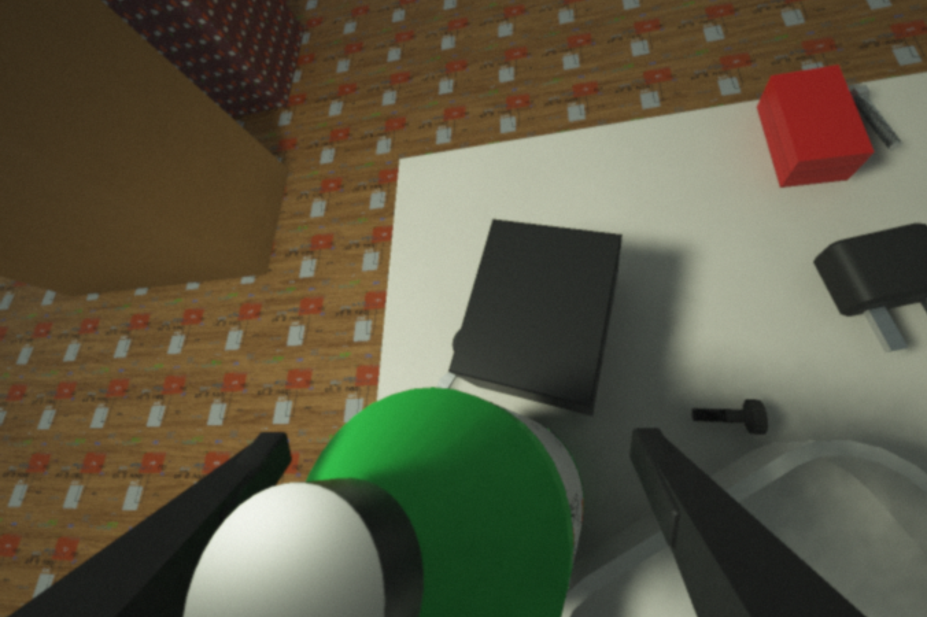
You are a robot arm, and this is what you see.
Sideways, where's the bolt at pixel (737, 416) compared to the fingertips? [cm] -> Estimate: 11 cm right.
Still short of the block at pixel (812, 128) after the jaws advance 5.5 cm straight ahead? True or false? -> True
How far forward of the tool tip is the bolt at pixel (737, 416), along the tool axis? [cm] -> Close to 7 cm.
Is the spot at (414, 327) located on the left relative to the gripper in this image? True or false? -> True
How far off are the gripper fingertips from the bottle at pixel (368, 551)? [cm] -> approx 5 cm
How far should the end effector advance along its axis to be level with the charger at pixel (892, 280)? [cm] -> The charger at pixel (892, 280): 8 cm.
